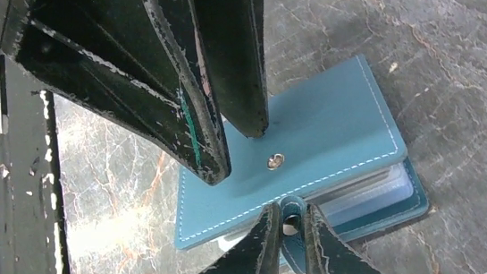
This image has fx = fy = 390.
depth at the wallet - 15.6 centimetres
left or right the wallet - right
